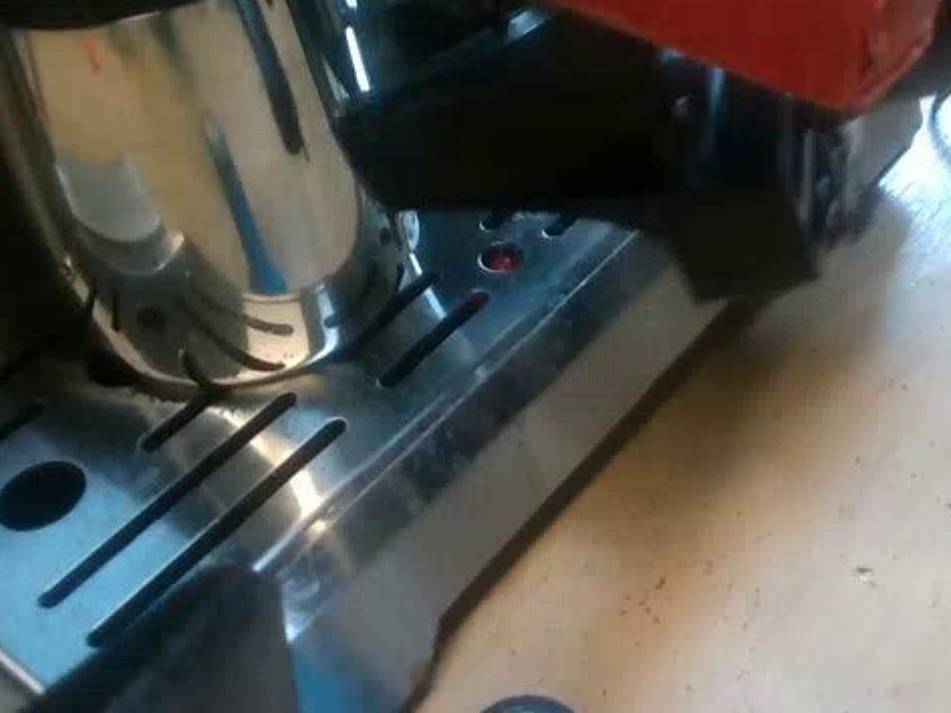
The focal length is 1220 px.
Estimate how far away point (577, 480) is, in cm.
32.3
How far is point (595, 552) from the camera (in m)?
0.31
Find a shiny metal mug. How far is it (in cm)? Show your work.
Position in the image: (206, 216)
Endpoints: (39, 234), (325, 99)
Apparent span = sqrt((325 - 39)**2 + (234 - 99)**2) = 316 px
Real span ~ 6.8 cm
Depth = focal length * real span / apparent span = 1220 * 6.8 / 316 = 26.3 cm
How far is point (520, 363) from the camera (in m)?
0.28
